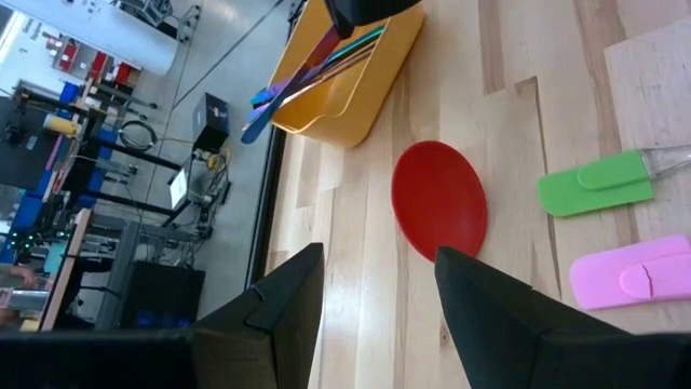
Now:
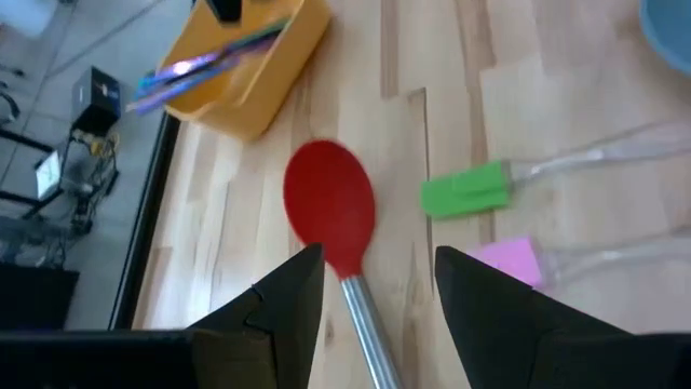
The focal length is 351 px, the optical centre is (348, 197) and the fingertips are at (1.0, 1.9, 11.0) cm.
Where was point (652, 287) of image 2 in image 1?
out of view
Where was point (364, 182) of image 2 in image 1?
[474, 181]
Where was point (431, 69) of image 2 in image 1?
[542, 55]
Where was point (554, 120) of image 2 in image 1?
out of view
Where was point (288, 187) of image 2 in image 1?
[396, 189]
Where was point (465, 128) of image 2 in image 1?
[589, 114]
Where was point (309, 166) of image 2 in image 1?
[415, 168]
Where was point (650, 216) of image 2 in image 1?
out of view
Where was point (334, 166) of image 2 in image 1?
[441, 167]
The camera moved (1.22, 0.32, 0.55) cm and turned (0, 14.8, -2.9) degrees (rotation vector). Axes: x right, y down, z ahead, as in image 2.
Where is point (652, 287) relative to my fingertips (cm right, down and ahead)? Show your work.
Same point in image 1: out of view, so can't triangulate
Depth ~ 18.2 cm
Right of the camera ~ 16.0 cm
Down from the camera ~ 4.8 cm
From the fingertips = (right, down, depth) - fingertips = (16.0, 4.8, 18.2) - (1.0, 1.9, 11.0) = (15.0, 2.9, 7.2) cm
Between the fingers? no
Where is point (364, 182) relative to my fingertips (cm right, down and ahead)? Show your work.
Same point in image 1: (474, 181)
Lens distortion: small
With the camera's turn undone = (474, 181) rotated by (0, -14.8, 2.9) degrees = (379, 186)
Shift in x = 379 - 364 = 15 px
Pixels from centre = 379 - 348 = 31 px
Depth = (focal length * move right - pixels from centre * move ahead) / shift = (351 * 1.22 - 31 * 0.55) / 15 = (428.22 - 17.05) / 15 = 411.17 / 15 = 27.4 cm
Right of the camera = (x - centre x) * depth / focal length = (364 - 348) * 27.4 / 351 = 1.2 cm
Down from the camera = (y - centre y) * depth / focal length = (182 - 197) * 27.4 / 351 = -1.2 cm
From the fingertips = (right, down, depth) - fingertips = (1.2, -1.2, 27.4) - (1.0, 1.9, 11.0) = (0.2, -3.1, 16.4) cm
Between the fingers? no
